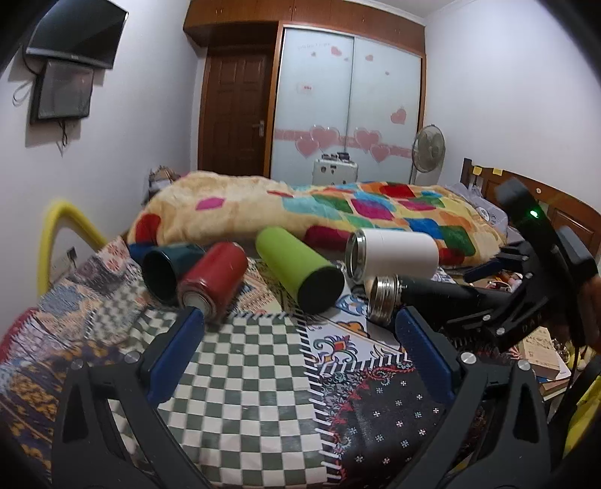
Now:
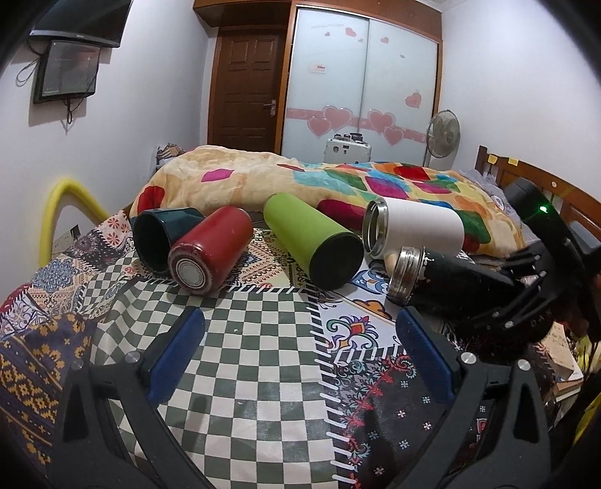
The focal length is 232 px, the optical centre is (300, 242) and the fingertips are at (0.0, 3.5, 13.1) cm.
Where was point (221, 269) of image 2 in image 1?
[222, 300]
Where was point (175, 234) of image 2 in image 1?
[181, 270]
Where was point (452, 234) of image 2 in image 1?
[427, 258]
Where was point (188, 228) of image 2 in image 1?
[191, 263]
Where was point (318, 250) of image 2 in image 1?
[305, 282]
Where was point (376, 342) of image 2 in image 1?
[356, 357]
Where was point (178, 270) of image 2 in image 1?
[185, 302]
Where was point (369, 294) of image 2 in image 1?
[351, 316]
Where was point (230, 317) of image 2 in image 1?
[233, 340]
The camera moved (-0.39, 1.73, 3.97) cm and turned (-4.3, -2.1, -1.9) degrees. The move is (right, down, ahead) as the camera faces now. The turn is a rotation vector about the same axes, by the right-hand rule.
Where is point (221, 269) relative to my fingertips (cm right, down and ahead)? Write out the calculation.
Same point in image 1: (222, 300)
Lens distortion: too large to triangulate
Depth ≈ 19.7 cm
Right of the camera ≈ -7.1 cm
Down from the camera ≈ 2.5 cm
From the fingertips = (right, down, depth) - fingertips = (-7.1, 2.5, 19.7) - (0.0, 3.5, 13.1) = (-7.1, -1.0, 6.6) cm
Is that point where the fingertips would close? no
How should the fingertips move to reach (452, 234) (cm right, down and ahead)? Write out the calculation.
Same point in image 1: (427, 258)
Lens distortion: too large to triangulate
Depth ≈ 26.0 cm
Right of the camera ≈ 20.2 cm
Down from the camera ≈ -1.0 cm
From the fingertips = (right, down, depth) - fingertips = (20.2, -1.0, 26.0) - (0.0, 3.5, 13.1) = (20.2, -4.5, 12.9) cm
Is that point where the fingertips would close? no
